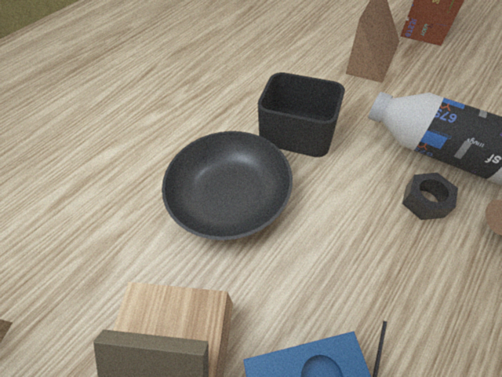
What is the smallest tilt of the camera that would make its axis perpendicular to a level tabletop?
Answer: ~33°
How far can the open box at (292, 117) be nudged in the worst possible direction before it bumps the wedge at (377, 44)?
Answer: ~8.8 cm
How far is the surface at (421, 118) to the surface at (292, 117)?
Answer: ~12.2 cm
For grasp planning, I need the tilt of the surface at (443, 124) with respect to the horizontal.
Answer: ~41°
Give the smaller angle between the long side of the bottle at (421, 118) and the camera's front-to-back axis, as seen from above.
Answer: ~51°
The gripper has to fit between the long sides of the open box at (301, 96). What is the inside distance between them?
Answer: ~5.8 cm
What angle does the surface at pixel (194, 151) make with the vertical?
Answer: ~37°
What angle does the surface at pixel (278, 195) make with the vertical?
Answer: ~45°
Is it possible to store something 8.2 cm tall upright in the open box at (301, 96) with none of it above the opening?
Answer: no
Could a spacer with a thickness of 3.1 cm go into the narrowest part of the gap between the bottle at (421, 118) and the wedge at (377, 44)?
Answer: yes
